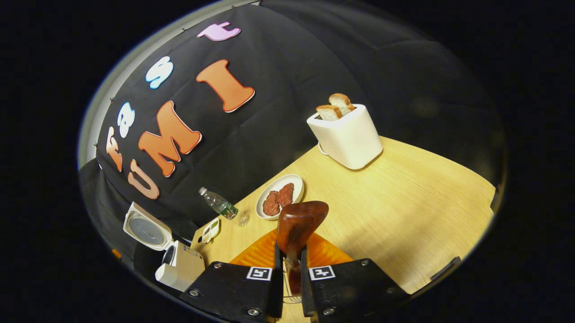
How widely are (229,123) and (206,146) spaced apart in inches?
6.64

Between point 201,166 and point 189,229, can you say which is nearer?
point 201,166

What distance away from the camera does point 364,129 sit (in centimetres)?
29.5

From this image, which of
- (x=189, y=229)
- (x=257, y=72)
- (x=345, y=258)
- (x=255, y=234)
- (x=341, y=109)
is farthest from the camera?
(x=189, y=229)

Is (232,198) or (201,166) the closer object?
(201,166)

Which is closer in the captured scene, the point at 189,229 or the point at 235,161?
the point at 235,161

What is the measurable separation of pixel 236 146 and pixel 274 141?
0.589 feet

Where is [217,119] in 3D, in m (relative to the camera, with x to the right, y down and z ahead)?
(-0.318, -0.227, 0.557)

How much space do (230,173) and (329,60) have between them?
0.831 m

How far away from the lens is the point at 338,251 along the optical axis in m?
0.088

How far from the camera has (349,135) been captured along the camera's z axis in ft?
0.980

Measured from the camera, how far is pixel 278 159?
0.694 meters

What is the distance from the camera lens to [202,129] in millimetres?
558

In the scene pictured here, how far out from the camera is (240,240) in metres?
0.435

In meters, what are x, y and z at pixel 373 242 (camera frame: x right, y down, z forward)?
(0.156, 0.163, 0.188)

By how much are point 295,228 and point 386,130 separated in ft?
2.666

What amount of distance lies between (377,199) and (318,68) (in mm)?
667

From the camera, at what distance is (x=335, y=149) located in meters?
0.366

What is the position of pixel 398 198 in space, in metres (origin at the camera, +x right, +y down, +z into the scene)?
(0.227, 0.079, 0.223)

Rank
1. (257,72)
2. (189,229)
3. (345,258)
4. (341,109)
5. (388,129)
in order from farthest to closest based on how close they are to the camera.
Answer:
(189,229)
(388,129)
(257,72)
(341,109)
(345,258)

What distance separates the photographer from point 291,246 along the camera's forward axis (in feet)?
0.299

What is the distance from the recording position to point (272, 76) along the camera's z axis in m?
0.522

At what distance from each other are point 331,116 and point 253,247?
0.351m
